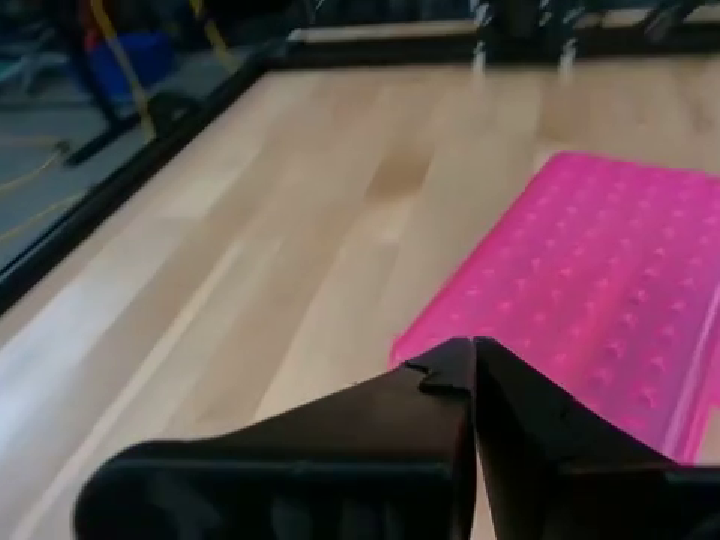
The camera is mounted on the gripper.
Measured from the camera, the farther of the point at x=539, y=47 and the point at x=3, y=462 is the point at x=539, y=47.
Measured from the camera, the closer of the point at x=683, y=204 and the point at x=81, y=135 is the point at x=683, y=204.
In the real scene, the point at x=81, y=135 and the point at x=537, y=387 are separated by 367.4cm, point to point.
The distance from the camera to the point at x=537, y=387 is 7.6cm.
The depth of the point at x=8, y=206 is 262.0cm.
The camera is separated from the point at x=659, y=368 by 17.9cm.
